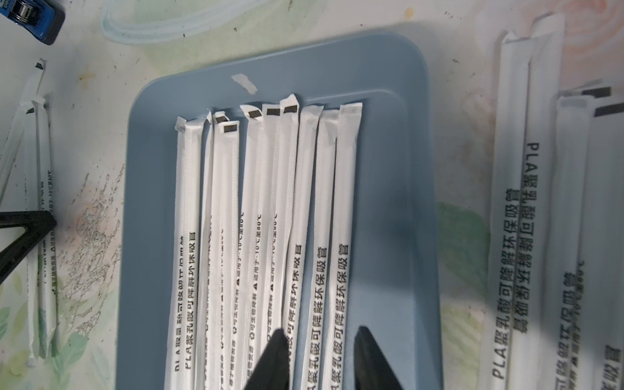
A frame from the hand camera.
what depth is the blue-and-black stapler at (8, 2) at
Round it. Answer in a sentence.
From the look of it, the blue-and-black stapler at (8, 2) is 24 cm from the camera.
what depth is the blue-grey storage box at (392, 150) at
Round it. Answer in a sentence.
From the look of it, the blue-grey storage box at (392, 150) is 16 cm from the camera.
what depth is the surface at (454, 172) at
Round it. Answer in a sentence.
From the look of it, the surface at (454, 172) is 15 cm from the camera.
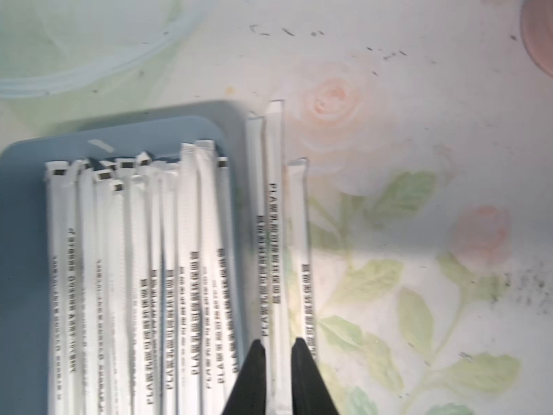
what depth is the tray at (19, 216) at
Round it. Answer in a sentence.
From the look of it, the tray at (19, 216) is 19 cm from the camera.
what depth is the surface at (419, 257) at
Round it. Answer in a sentence.
From the look of it, the surface at (419, 257) is 18 cm from the camera.
what depth is the surface at (188, 248) at
Round it. Answer in a sentence.
From the look of it, the surface at (188, 248) is 19 cm from the camera.
